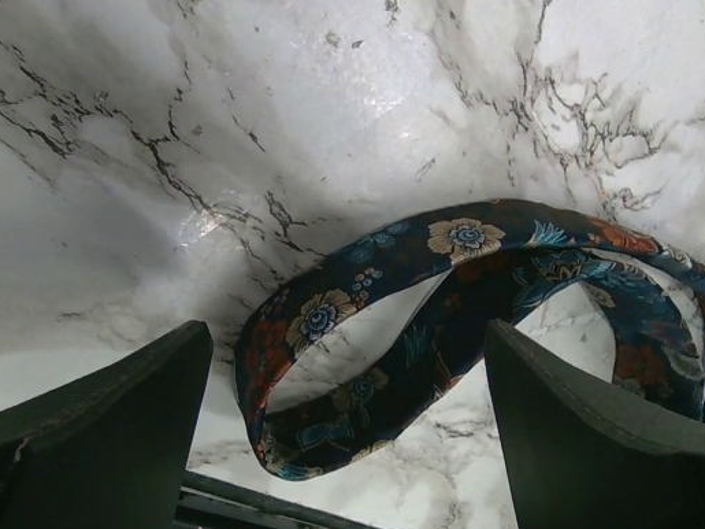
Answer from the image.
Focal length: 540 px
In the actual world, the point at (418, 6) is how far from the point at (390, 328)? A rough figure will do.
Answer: Approx. 12 centimetres.
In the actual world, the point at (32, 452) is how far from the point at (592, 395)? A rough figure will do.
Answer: Approx. 8 centimetres.
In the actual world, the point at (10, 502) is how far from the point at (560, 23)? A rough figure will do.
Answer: Approx. 19 centimetres.
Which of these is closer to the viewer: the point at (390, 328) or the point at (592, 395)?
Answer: The point at (592, 395).
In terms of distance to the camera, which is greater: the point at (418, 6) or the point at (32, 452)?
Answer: The point at (418, 6).
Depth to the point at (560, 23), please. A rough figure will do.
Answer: Approx. 18 centimetres.
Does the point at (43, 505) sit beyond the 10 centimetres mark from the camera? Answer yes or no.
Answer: No.
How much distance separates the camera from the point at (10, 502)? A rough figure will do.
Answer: Approx. 7 centimetres.
